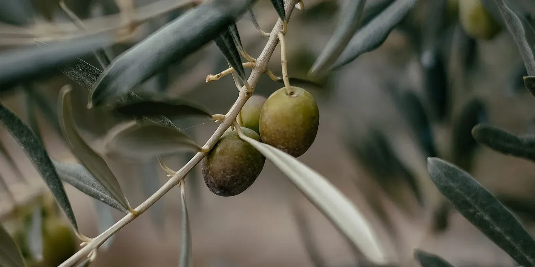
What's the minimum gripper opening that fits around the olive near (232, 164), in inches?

approx. 0.7 inches

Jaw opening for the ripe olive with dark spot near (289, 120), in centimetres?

approx. 1.8 centimetres

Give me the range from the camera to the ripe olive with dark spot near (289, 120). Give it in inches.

approx. 5.5 inches

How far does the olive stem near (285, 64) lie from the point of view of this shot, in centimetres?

approx. 14.3 centimetres

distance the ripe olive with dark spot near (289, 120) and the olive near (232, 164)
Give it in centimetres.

approx. 2.2 centimetres

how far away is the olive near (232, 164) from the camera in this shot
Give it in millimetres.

approx. 140 millimetres

